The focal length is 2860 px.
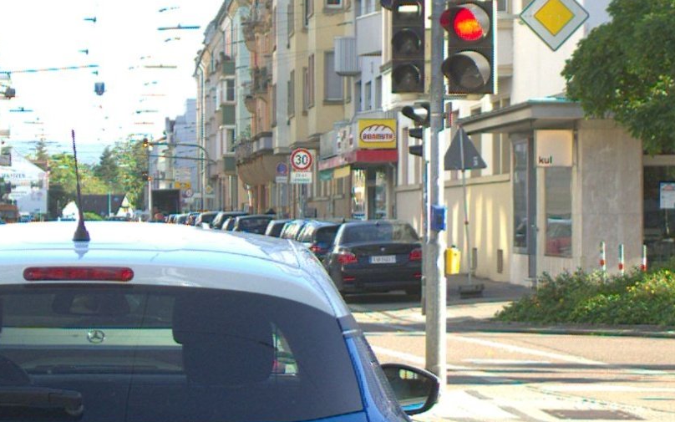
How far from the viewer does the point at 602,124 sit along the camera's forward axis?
48.9 meters

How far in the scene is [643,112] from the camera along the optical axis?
41638 millimetres

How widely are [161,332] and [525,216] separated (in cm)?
5305

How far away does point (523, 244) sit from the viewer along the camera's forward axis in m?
59.4

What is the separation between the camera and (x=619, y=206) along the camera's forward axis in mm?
48561

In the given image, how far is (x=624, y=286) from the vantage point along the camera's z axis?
134 ft

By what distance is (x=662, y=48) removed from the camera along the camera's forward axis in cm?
3949

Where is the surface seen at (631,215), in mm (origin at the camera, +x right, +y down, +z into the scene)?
(4932, 69, 48543)

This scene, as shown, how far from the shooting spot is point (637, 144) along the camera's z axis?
4855cm

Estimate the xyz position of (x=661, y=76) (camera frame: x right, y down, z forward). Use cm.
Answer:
(465, -192, 4158)

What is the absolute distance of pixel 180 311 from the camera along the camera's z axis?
246 inches

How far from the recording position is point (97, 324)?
5.99 meters

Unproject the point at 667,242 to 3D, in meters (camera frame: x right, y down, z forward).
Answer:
(5.55, 0.54, 48.69)
